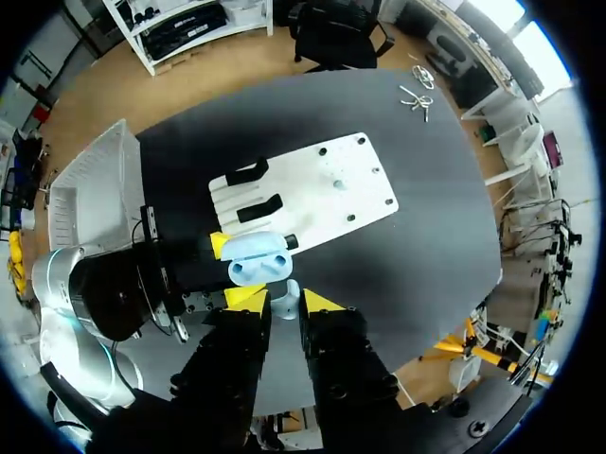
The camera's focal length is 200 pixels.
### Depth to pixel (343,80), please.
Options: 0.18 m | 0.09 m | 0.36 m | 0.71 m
0.36 m

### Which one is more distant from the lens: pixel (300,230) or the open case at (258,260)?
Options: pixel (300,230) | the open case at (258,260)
pixel (300,230)

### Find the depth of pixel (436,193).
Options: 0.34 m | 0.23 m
0.34 m

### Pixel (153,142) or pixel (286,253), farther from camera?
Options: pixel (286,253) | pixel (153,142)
pixel (153,142)

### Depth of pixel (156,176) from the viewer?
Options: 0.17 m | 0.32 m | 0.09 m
0.32 m

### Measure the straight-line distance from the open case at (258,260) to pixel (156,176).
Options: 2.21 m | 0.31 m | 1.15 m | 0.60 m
0.31 m

